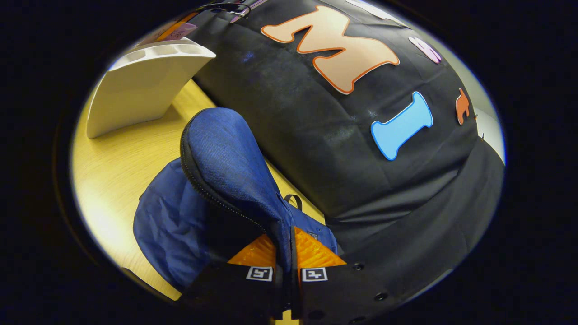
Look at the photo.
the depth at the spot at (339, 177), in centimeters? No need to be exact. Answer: It's about 47 centimeters away.
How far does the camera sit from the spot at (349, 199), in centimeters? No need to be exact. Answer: Estimated at 50 centimeters.
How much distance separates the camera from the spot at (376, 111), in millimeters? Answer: Close to 348 millimeters.
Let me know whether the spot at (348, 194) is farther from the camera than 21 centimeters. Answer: yes
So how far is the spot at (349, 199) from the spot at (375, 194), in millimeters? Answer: Around 108 millimeters.
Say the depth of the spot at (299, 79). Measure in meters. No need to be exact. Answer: The camera is 0.34 meters from the spot at (299, 79).
